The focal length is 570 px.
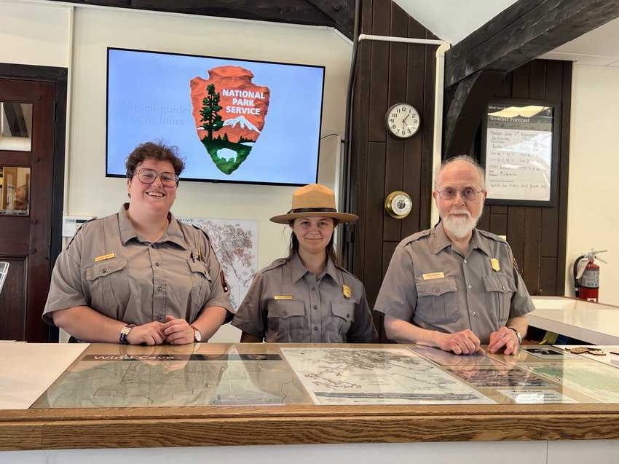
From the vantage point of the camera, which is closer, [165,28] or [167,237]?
[167,237]

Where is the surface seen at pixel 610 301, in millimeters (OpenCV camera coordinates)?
(2142, 497, 4020)

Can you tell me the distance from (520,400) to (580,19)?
6.04 feet

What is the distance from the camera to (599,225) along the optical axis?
3975mm

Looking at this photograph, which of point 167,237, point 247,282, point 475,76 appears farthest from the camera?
point 247,282

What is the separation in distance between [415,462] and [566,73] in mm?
3535

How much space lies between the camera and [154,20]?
379cm

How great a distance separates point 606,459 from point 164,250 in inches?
59.5

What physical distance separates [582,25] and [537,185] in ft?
5.14

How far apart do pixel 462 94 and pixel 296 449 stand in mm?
2841

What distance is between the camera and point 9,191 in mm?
3641

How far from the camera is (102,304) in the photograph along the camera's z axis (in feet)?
6.45

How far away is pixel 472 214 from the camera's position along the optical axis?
2.18 meters

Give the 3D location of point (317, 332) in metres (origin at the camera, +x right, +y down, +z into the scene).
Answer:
(0.03, 0.40, 2.25)

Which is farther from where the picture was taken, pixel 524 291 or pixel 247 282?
pixel 247 282

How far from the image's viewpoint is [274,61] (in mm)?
3895

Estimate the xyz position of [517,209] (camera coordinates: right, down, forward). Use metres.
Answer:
(1.41, -0.15, 3.84)

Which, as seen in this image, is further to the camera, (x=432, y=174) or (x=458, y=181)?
(x=432, y=174)

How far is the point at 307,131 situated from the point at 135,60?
3.88 feet

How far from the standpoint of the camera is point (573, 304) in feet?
12.1

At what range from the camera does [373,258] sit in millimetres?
3635

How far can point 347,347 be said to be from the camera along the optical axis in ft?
5.89

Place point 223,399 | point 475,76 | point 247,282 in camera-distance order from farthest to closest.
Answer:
point 247,282 → point 475,76 → point 223,399
